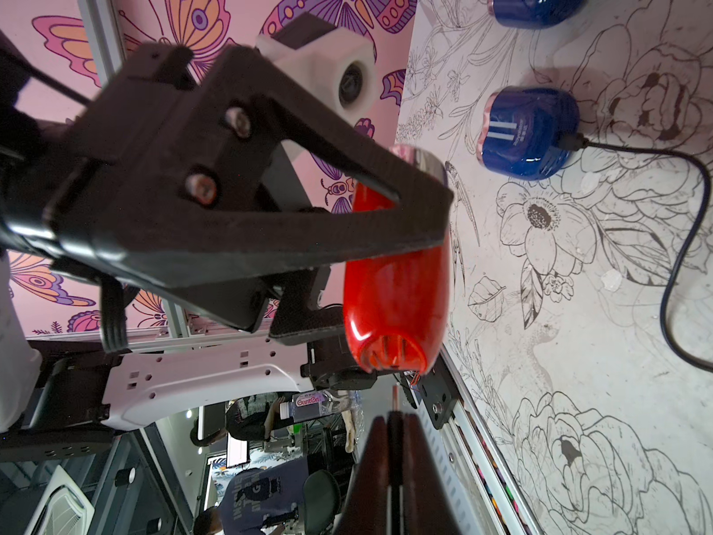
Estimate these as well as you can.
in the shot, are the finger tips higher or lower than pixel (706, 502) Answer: higher
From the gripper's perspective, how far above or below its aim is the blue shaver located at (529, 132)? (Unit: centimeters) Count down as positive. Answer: -7.1
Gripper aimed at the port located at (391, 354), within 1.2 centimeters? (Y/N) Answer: N
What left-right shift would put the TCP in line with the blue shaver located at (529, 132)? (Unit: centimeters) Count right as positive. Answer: 8.5
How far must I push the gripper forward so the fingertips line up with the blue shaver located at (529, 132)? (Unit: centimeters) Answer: 14.5
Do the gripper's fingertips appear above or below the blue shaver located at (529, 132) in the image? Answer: below
